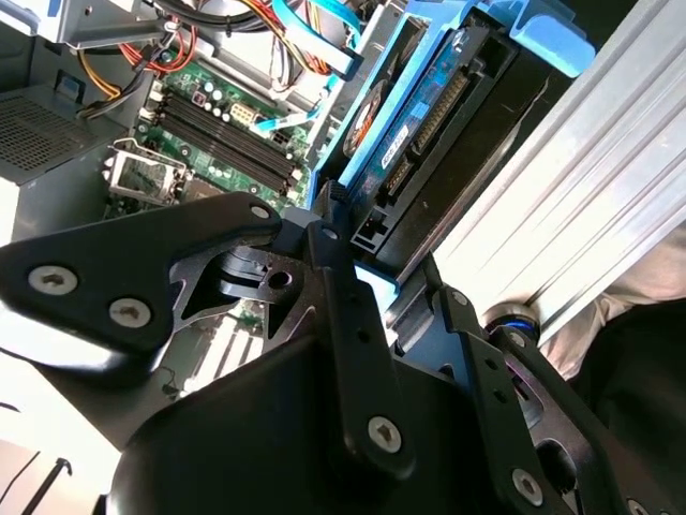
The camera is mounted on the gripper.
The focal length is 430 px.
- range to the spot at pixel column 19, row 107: 14.0 in
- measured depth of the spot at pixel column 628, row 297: 27.9 in
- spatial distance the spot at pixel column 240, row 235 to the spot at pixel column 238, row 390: 1.6 in
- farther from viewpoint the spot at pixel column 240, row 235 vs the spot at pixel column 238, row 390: the spot at pixel column 240, row 235
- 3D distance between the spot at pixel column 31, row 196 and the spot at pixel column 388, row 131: 11.7 in
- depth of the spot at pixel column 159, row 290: 2.8 in
